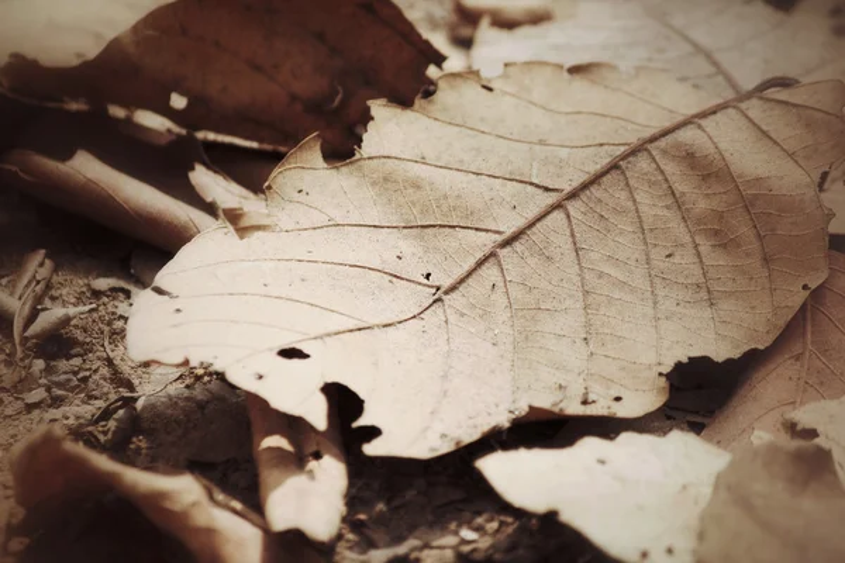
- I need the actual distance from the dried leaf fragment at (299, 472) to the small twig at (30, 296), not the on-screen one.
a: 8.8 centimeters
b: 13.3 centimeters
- a
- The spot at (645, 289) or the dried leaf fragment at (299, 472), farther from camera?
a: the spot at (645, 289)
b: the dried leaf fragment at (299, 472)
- a
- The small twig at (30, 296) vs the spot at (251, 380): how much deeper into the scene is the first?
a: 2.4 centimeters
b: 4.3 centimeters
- b
